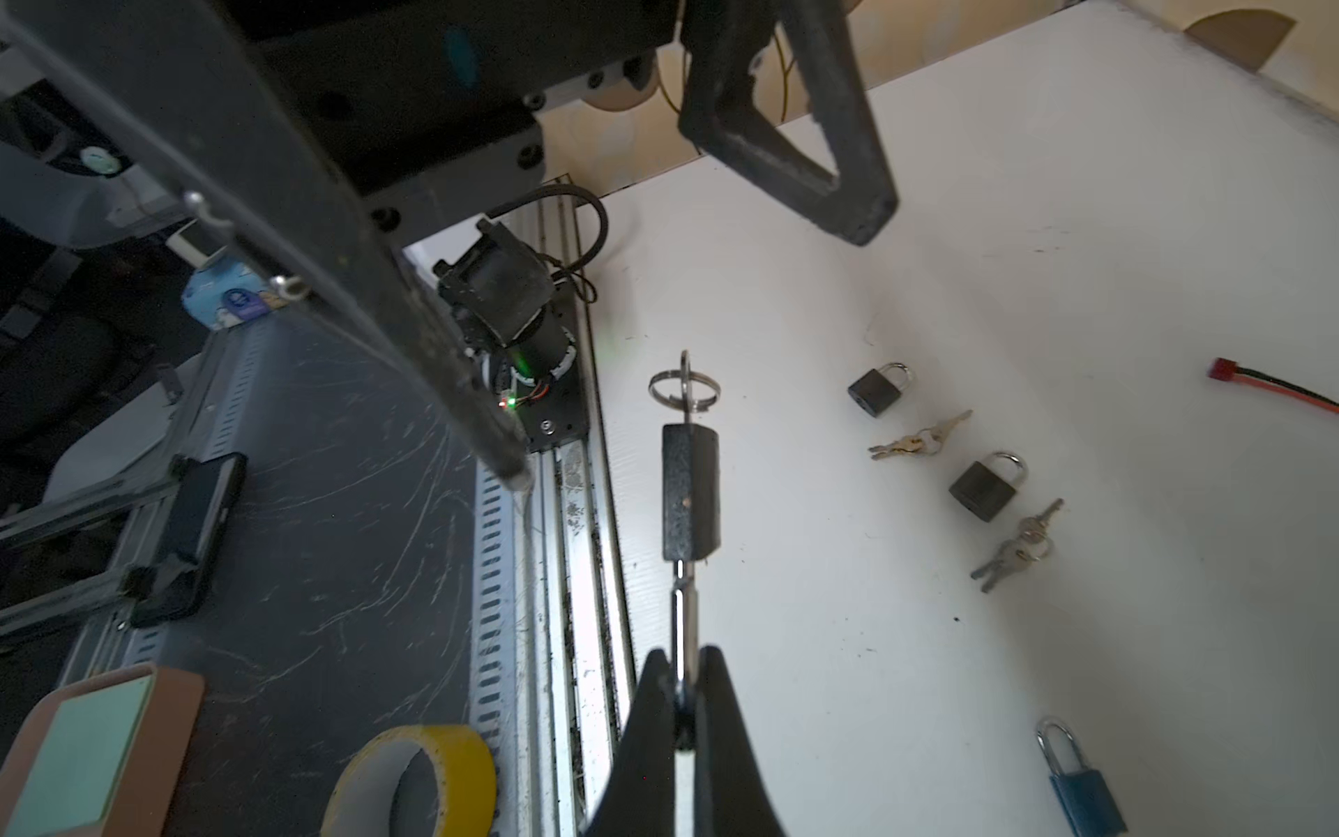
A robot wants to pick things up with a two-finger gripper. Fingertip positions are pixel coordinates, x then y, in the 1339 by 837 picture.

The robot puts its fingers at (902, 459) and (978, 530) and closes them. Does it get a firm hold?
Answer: No

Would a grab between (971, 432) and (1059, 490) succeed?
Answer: No

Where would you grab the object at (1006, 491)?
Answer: [[956, 518], [1008, 466]]

